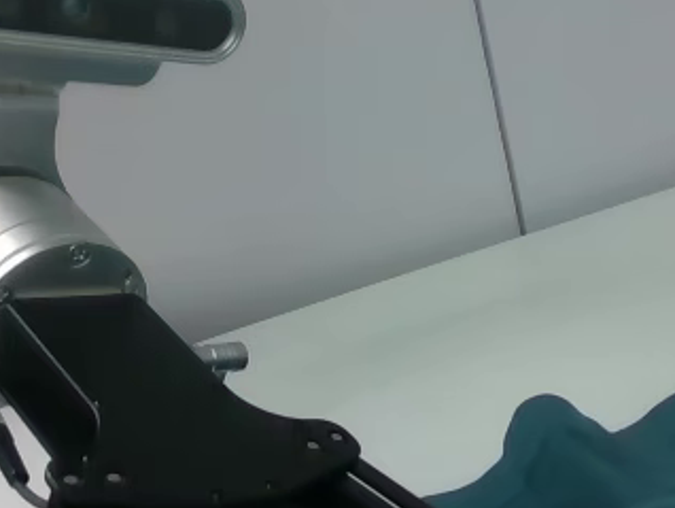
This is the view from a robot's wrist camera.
> How far from the camera would you say the point at 105,436 is, in centimeters? Digits only.
32.1
> How far away does the point at 156,105 sit from the point where this was shot, in centimeters? Digits only.
76.1
> I'm wondering how far the point at 105,436 is from the point at 569,103. In centimeters, please. Digits only.
55.3
